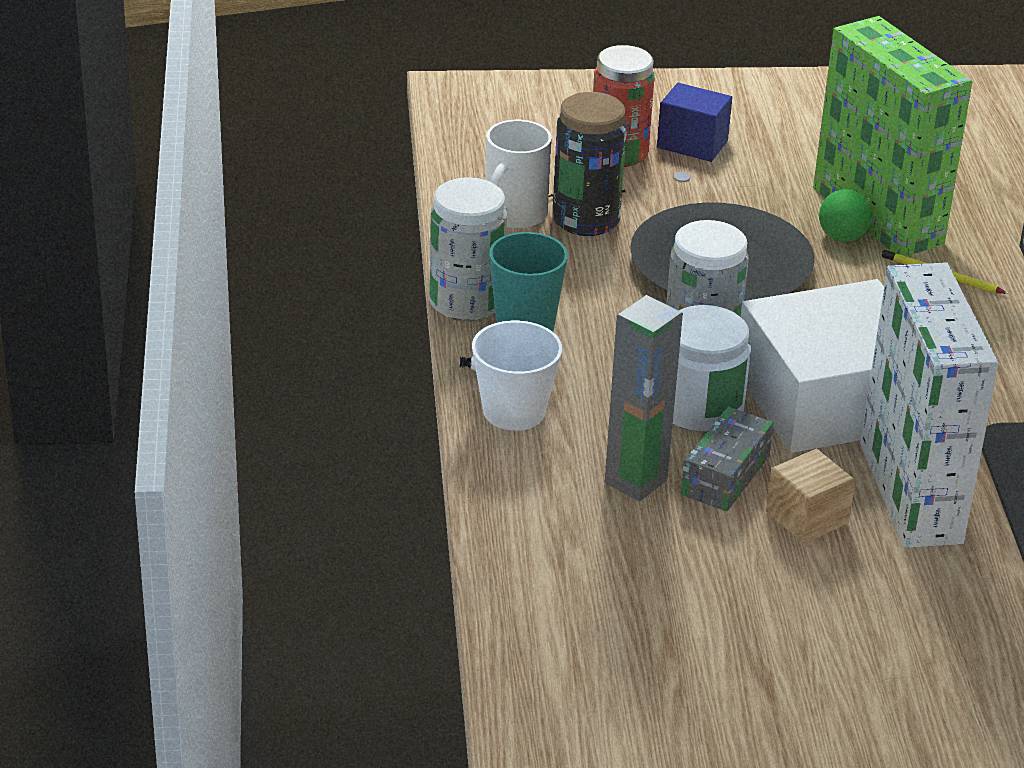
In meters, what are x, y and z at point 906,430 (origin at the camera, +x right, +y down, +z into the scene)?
(0.355, 0.042, 2.123)

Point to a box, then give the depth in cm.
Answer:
(727, 458), 218.3 cm

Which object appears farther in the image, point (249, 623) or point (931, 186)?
point (249, 623)

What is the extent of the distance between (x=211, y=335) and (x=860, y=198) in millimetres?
708

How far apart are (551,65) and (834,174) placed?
2.05 meters

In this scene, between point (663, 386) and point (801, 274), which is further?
point (801, 274)

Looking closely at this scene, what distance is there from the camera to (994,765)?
193.7cm

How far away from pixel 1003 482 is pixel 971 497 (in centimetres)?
10.5

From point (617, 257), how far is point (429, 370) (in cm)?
128.9

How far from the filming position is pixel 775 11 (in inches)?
189.36

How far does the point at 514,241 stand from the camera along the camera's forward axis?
2.36m

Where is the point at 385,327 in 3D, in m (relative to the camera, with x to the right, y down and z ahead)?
(-0.208, -0.093, 3.874)

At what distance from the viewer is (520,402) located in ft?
7.37

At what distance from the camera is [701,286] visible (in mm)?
2308

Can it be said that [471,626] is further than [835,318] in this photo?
No

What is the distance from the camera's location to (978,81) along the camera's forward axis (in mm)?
2858

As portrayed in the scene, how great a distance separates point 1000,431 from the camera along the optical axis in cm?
228.3

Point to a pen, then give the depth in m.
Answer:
(959, 276), 2.502 m

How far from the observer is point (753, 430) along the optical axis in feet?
7.28
